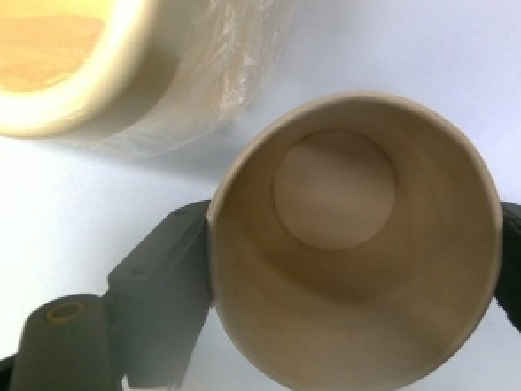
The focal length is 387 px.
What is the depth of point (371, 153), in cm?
17.4
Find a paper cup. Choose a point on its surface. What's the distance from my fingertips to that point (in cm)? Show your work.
Where the fingertips would meet: at (347, 222), depth ≈ 11.2 cm
Paper cup: at (355, 244), depth ≈ 18.4 cm
Forward = object depth - fingertip depth = 18.4 - 11.2 = 7.2 cm
Right of the fingertips ≈ 1.0 cm
Down from the fingertips ≈ 1.5 cm
Straight-line distance = √(forward² + right² + down²) = √(7.2² + 1.0² + 1.5²) = 7.4 cm
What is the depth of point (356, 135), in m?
0.172
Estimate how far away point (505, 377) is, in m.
0.252
